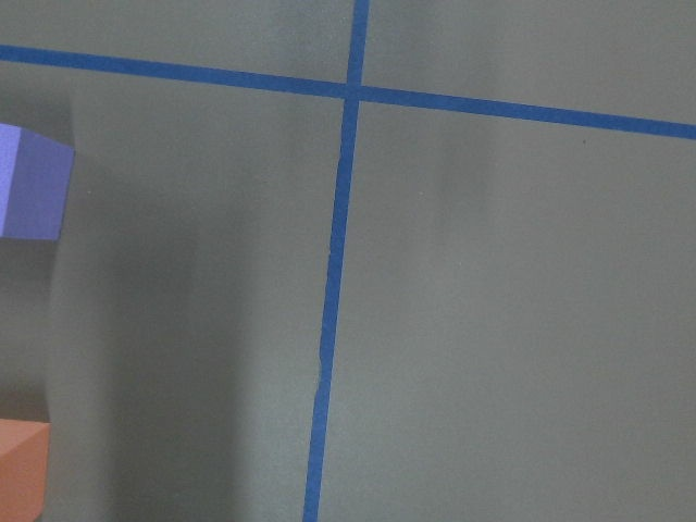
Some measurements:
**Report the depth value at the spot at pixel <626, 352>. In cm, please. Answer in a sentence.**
The distance between the lens and the spot at pixel <626, 352> is 35.8 cm.

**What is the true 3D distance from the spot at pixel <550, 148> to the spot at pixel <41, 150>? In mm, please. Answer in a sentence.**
The straight-line distance between the spot at pixel <550, 148> and the spot at pixel <41, 150> is 326 mm.

